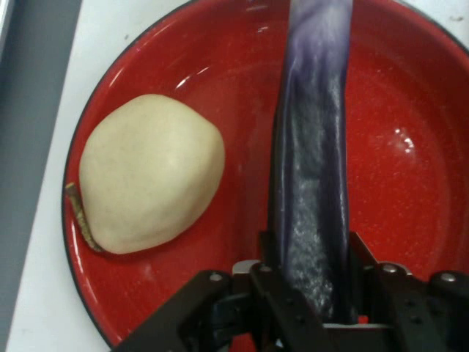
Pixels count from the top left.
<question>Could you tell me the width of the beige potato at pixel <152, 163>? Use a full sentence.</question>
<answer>The span of the beige potato at pixel <152, 163> from edge to edge is 7.9 cm.</answer>
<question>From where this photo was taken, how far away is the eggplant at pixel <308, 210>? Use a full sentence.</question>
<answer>The eggplant at pixel <308, 210> appears at a camera distance of 17.3 cm.</answer>
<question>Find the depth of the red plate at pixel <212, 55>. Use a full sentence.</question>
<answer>The camera depth at the red plate at pixel <212, 55> is 28.2 cm.</answer>
